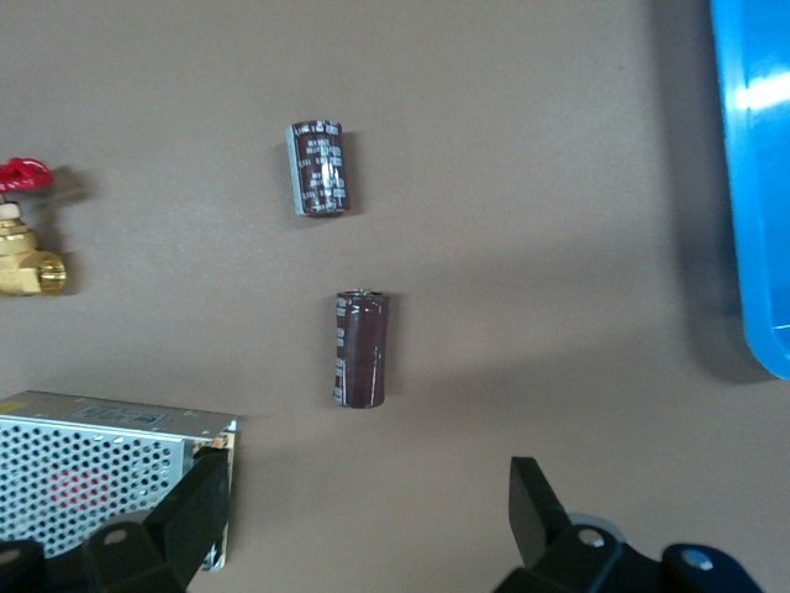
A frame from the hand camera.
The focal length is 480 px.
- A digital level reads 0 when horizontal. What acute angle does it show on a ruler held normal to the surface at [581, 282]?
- 90 deg
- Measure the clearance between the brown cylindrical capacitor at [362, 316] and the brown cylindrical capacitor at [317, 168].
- 1.6 in
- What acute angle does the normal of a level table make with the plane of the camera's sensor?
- 85 deg
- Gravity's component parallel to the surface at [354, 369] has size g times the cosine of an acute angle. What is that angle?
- 87 deg
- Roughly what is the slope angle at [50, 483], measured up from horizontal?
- 5 deg
